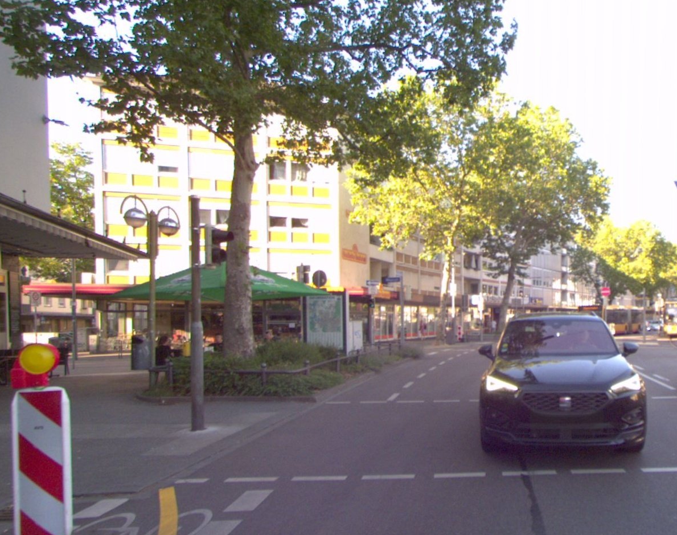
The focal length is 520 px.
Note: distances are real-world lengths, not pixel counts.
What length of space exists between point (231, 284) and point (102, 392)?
427cm

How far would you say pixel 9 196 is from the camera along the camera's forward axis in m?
17.0

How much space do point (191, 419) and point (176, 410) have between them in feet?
4.06

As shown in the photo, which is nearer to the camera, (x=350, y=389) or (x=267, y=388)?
(x=267, y=388)

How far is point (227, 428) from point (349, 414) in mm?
1998

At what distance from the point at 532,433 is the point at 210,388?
7.44 m

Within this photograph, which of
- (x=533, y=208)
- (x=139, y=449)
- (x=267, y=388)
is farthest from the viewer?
(x=533, y=208)

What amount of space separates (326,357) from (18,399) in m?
6.51

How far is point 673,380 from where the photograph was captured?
11.1 m

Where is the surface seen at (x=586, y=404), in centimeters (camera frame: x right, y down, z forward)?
(251, 138, 474)

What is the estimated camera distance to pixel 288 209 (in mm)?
33888

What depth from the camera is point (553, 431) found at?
4786 mm

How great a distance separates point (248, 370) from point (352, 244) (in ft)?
79.4

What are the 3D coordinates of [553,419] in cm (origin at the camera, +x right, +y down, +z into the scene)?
(223, 158, 496)

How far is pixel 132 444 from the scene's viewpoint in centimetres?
818

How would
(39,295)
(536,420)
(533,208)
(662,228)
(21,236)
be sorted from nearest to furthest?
(536,420) < (21,236) < (39,295) < (533,208) < (662,228)

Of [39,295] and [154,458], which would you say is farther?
[39,295]

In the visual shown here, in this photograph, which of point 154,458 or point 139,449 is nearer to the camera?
point 154,458

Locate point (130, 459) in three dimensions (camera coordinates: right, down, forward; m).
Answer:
(-2.47, 2.44, 7.32)

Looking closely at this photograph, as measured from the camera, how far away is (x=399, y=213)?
30790 millimetres

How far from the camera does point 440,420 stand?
27.3 ft

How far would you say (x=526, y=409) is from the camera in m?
5.01

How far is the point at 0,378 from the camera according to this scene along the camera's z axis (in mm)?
15044
